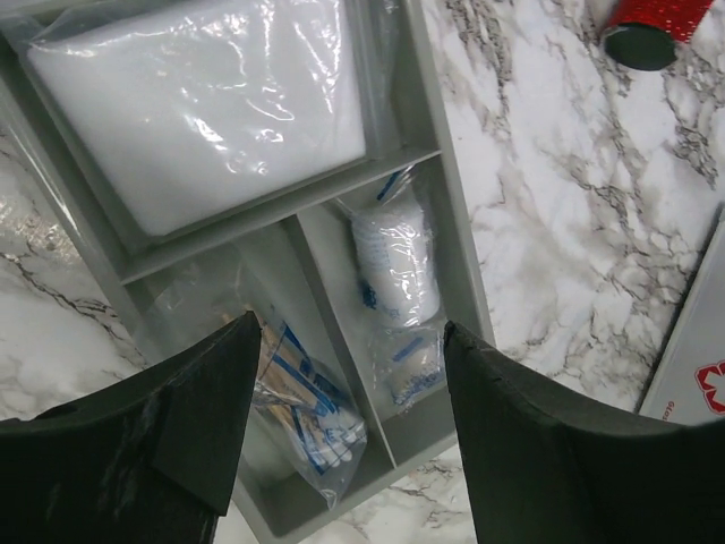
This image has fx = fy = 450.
Say which is nearer to the lens: pixel (499, 107) or pixel (293, 226). Return JSON.
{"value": "pixel (293, 226)"}
From where the camera stands, is pixel (322, 101) or pixel (434, 430) closer? Return JSON.
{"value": "pixel (322, 101)"}
Pixel (700, 348) closer than pixel (286, 320)? Return JSON.
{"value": false}
